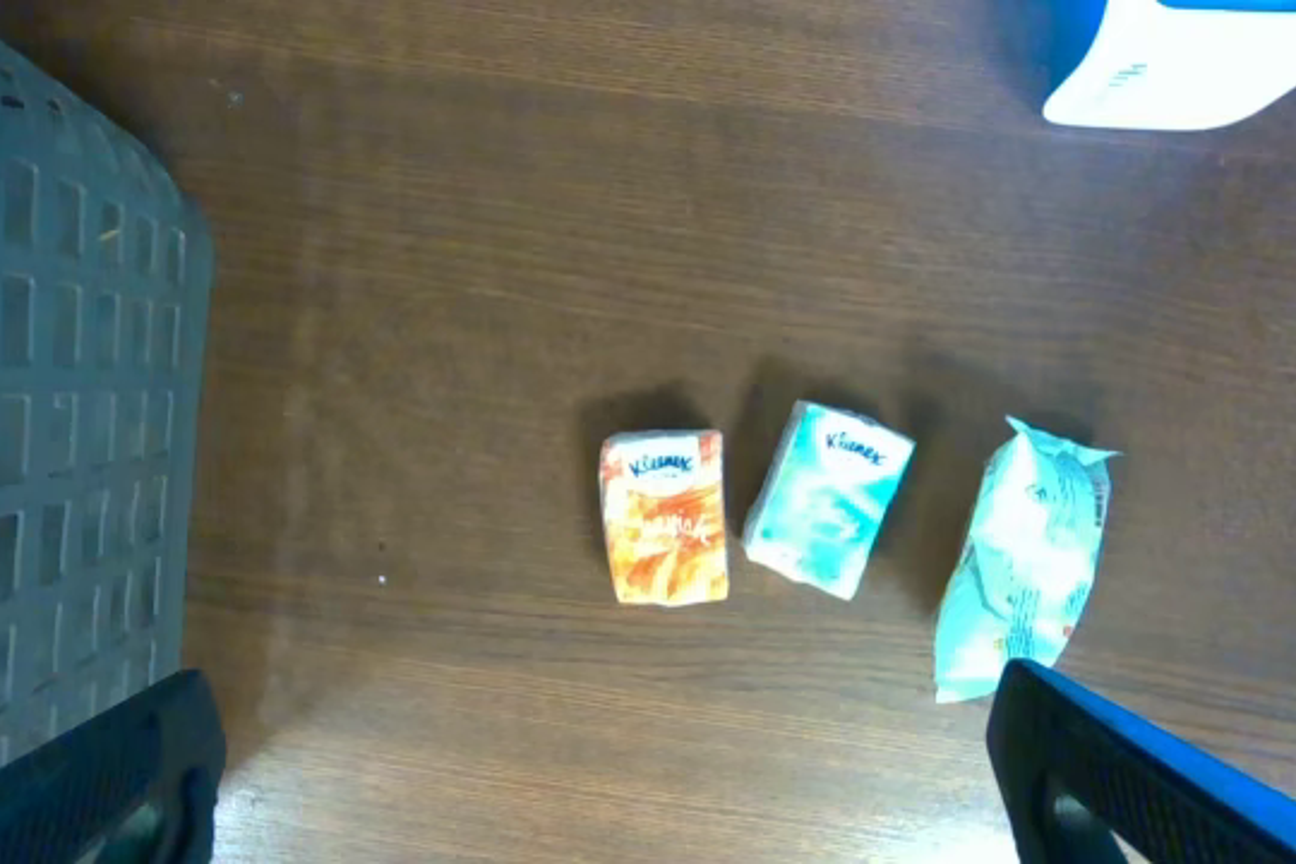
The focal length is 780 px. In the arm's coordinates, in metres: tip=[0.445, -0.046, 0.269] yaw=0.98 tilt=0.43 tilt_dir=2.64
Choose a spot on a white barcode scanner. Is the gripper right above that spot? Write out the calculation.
White barcode scanner: pixel (1172, 63)
Where the gripper would land: (630, 496)
Error right in the image ≈ 0.212 m
Error up in the image ≈ 0.178 m
Image right, in the arm's axes = (cos(yaw), sin(yaw)) = (cos(0.98), sin(0.98)) = (0.557, 0.830)
Image up, in the arm's axes = (-sin(yaw), cos(yaw)) = (-0.830, 0.557)
Move = error right * image right + error up * image up = 0.212 * (0.557, 0.830) + 0.178 * (-0.830, 0.557) = (-0.030, 0.275) m
New position = tip + move = (0.445, -0.046) + (-0.030, 0.275) = (0.415, 0.229) m
Distance to move = sqrt((-0.030)^2 + 0.275^2) = 0.277 m
Lined up (within 0.02 m)? 0.277 >= 0.02, so no
